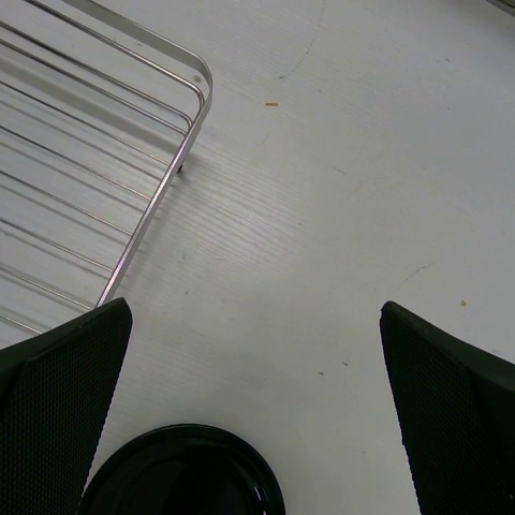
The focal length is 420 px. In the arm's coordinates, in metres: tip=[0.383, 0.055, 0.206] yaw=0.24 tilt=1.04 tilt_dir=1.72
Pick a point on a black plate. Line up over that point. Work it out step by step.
Black plate: at (188, 472)
Going straight down, the gripper lands at: (225, 318)
Gap right in the picture ≈ -0.025 m
Gap up in the picture ≈ -0.114 m
Picture right, in the arm's axes = (cos(yaw), sin(yaw)) = (cos(0.24), sin(0.24)) = (0.971, 0.238)
Picture up, in the arm's axes = (-sin(yaw), cos(yaw)) = (-0.238, 0.971)
Move = gap right · picture right + gap up · picture up = -0.025 · (0.971, 0.238) + (-0.114) · (-0.238, 0.971) = (0.003, -0.117) m
Goal = tip + move = (0.383, 0.055) + (0.003, -0.117) = (0.386, -0.062) m
Distance to move = √(0.003² + (-0.117)²) = 0.117 m
Lined up to begin with (within 0.02 m)? 0.117 ≥ 0.02, so no
